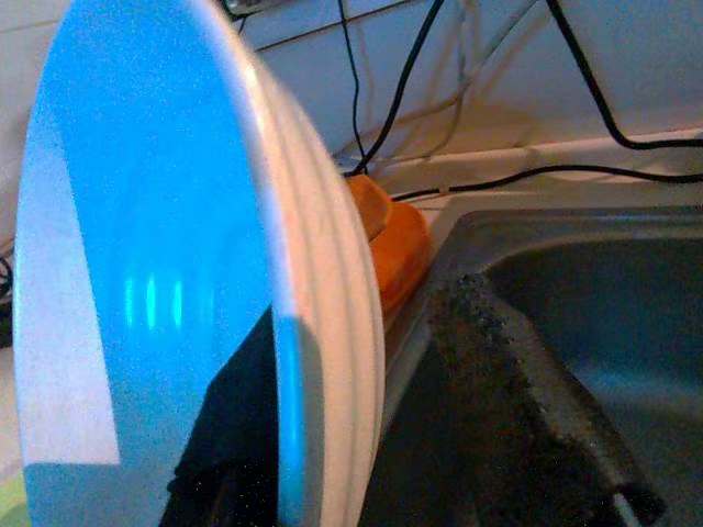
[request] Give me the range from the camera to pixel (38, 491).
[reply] ~0.150m
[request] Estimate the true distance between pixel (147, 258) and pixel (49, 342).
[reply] ~0.048m
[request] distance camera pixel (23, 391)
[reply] ~0.160m
